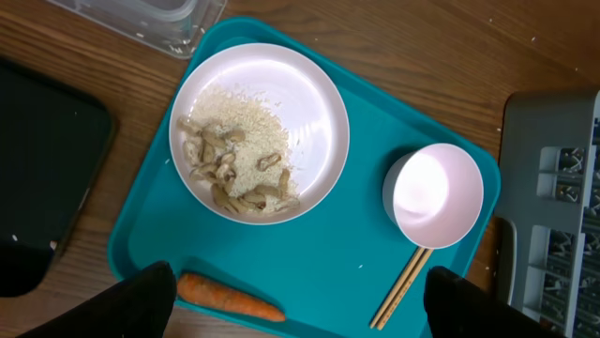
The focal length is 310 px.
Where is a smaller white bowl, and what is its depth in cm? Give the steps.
Pixel: (434, 182)
Edge pixels: (398, 226), (473, 161)
Span in the image = √((473 − 398)² + (226 − 161)²) = 99 px
Real span ≈ 11.5 cm
Distance from the camera = focal length × real span ÷ span in the image = 310 × 11.5 ÷ 99 = 36.0 cm
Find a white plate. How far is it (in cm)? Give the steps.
Pixel: (263, 69)
Edge pixels: (259, 43), (259, 223)
Span in the image = 223 − 43 = 180 px
Real span ≈ 18.5 cm
Distance from the camera = focal length × real span ÷ span in the image = 310 × 18.5 ÷ 180 = 31.9 cm
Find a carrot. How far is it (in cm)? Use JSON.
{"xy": [201, 291], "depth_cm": 30.4}
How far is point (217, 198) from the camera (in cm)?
31.2
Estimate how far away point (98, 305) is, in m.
0.064
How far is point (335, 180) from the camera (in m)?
0.337
